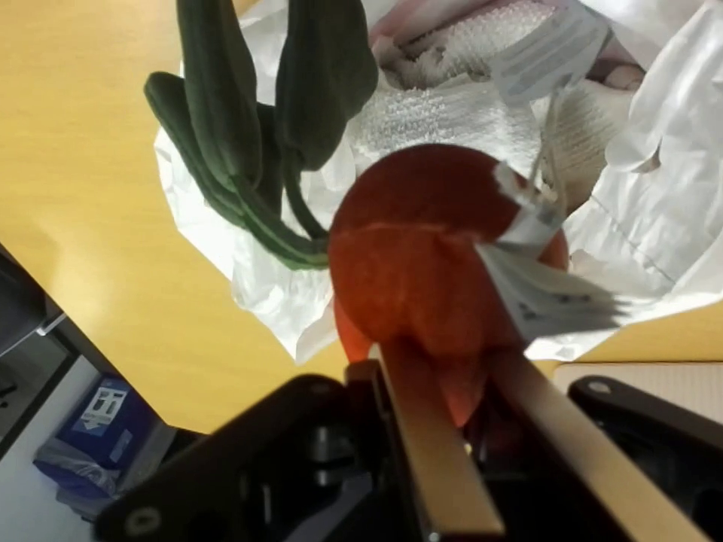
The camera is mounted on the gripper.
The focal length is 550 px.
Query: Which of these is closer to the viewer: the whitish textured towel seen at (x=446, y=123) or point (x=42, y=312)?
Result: The whitish textured towel seen at (x=446, y=123).
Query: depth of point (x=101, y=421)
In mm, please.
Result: 3607 mm.
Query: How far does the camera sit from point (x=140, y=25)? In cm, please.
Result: 43.2 cm.
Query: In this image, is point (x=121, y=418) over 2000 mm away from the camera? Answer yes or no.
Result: Yes.
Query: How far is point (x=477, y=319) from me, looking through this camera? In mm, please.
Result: 124 mm.
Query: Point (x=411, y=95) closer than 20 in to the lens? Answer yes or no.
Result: Yes.
